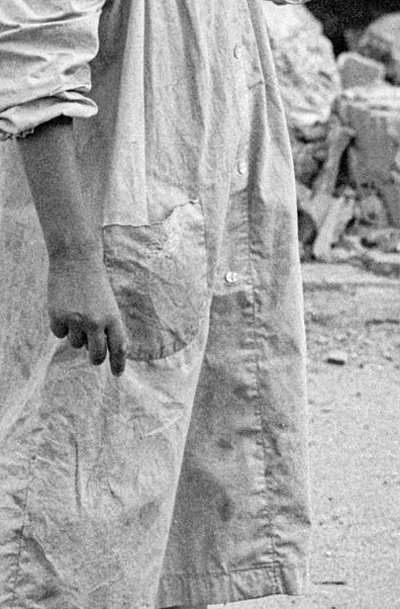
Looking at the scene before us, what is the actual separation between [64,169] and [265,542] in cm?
61

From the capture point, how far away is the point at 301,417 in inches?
101

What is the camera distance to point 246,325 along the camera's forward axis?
2.51m

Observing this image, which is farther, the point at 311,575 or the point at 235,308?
the point at 311,575

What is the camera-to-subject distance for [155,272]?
2371 mm

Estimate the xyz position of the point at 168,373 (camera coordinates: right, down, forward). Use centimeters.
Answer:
(-4, 9, 241)

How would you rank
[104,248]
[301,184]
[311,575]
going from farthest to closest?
[301,184], [311,575], [104,248]

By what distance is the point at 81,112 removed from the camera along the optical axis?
7.30 ft

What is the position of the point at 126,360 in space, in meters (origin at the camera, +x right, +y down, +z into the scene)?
(-0.09, 0.07, 2.36)

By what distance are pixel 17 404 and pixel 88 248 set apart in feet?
0.82

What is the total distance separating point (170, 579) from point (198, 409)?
229mm

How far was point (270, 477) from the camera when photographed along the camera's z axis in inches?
100

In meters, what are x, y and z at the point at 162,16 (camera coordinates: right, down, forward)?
(-0.05, -0.36, 2.37)

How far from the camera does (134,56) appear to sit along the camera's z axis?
235 cm

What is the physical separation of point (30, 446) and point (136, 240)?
287 mm

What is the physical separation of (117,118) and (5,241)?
23 cm

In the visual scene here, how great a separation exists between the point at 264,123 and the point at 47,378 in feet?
1.47

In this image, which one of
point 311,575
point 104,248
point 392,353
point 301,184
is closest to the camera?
point 104,248

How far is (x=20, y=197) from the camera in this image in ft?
7.93

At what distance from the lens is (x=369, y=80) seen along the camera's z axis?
7.13 meters

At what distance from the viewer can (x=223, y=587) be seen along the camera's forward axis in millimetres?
2542

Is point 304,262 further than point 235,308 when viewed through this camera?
Yes

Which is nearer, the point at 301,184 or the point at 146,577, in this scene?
the point at 146,577
